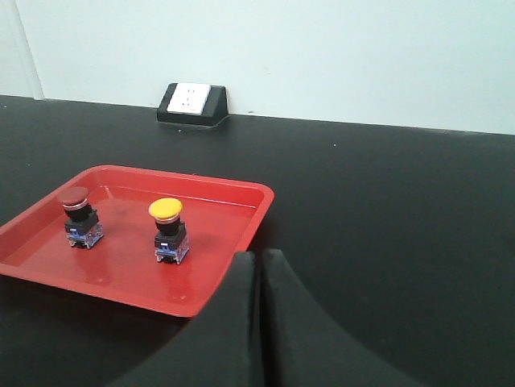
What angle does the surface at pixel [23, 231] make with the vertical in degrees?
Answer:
about 16°
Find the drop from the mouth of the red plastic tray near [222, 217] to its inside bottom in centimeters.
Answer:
about 2.9 cm
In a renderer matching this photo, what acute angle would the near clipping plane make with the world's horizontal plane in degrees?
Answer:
about 59°
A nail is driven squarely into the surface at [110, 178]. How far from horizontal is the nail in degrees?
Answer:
about 20°
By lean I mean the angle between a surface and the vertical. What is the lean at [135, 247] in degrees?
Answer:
about 89°
